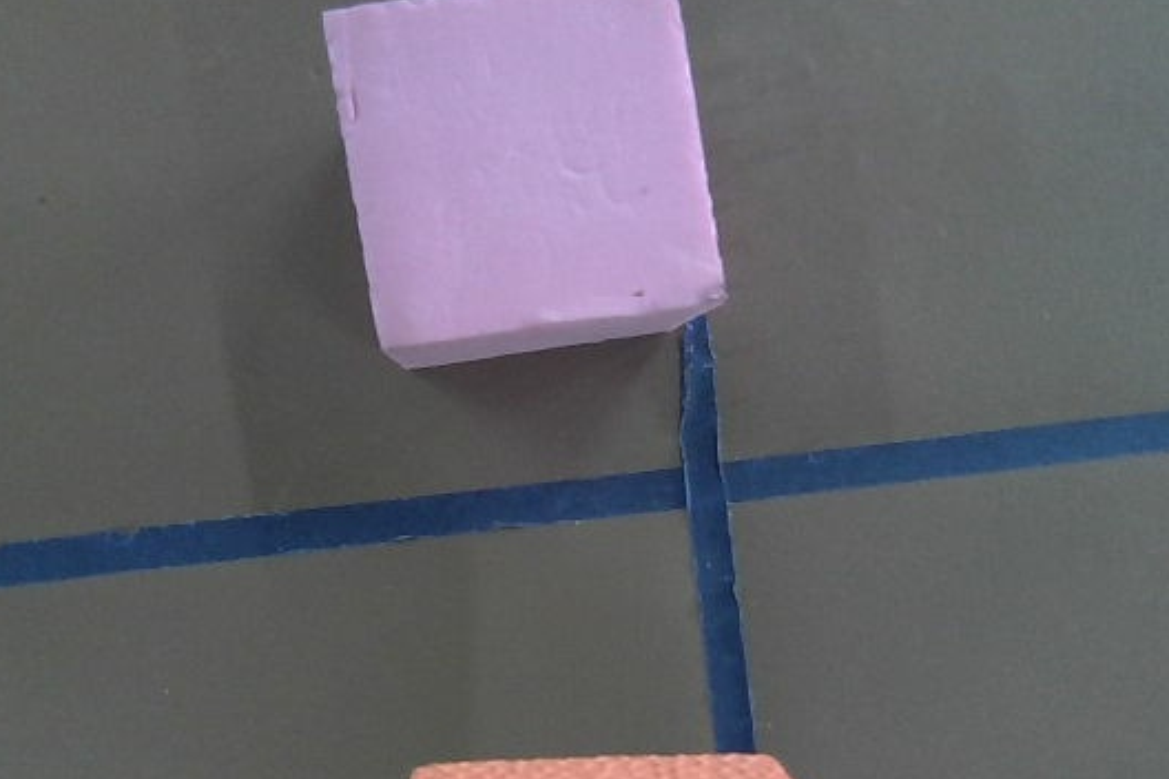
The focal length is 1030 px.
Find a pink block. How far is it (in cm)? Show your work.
Position in the image: (528, 171)
Edges: (353, 193), (699, 138)
Size in the image = sqrt((699 - 353)^2 + (193 - 138)^2) = 350 px
True size: about 6.1 cm
Distance = focal length * true size / size in the image = 1030 * 6.1 / 350 = 18.0 cm
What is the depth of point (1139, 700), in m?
0.248
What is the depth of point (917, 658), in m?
0.245
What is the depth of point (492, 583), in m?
0.239
